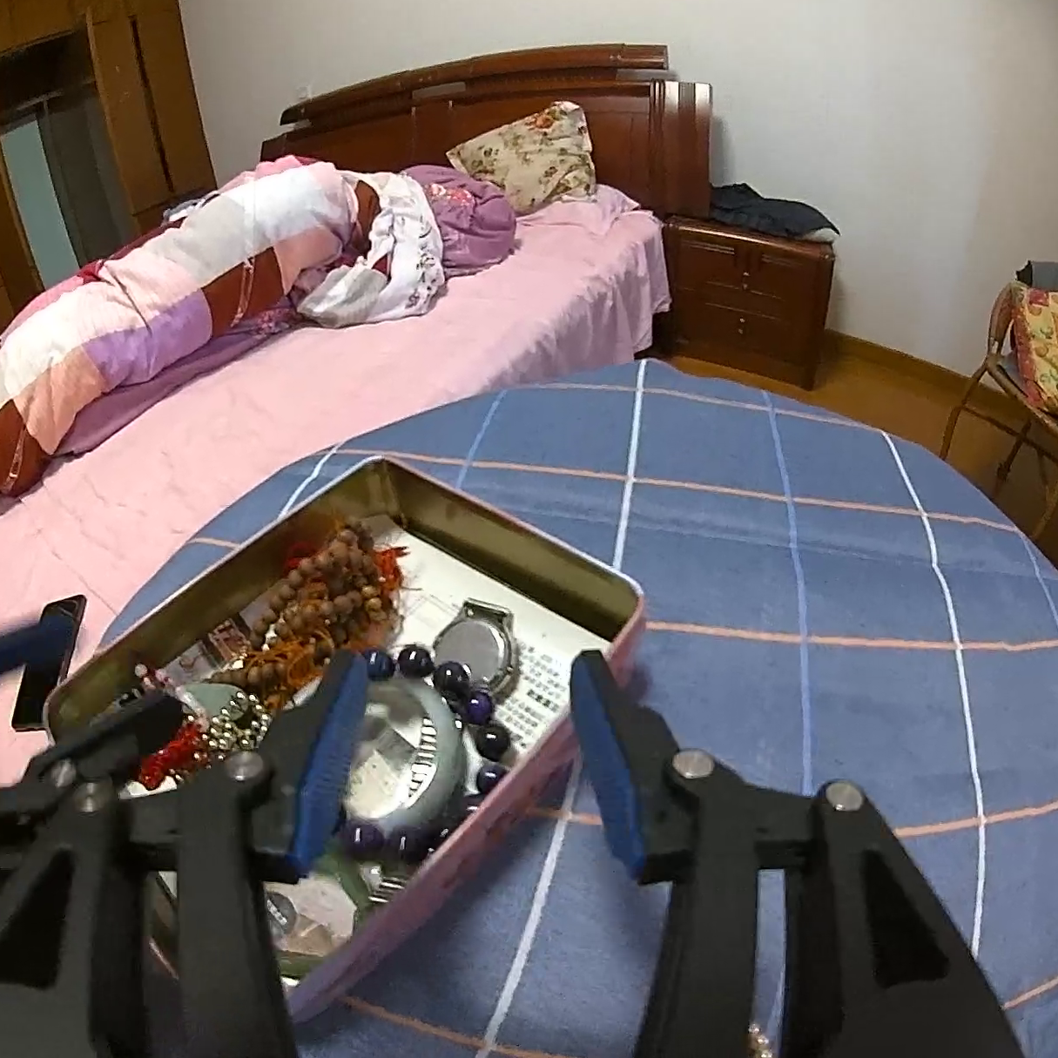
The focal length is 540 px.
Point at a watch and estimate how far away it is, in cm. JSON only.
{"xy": [478, 638], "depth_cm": 20.7}
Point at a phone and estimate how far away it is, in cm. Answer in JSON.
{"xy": [38, 677], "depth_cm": 40.8}
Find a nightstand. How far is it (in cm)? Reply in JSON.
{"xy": [749, 300], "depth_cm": 134.0}
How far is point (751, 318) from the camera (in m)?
1.368
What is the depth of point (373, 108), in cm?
169.0
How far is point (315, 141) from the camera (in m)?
1.865
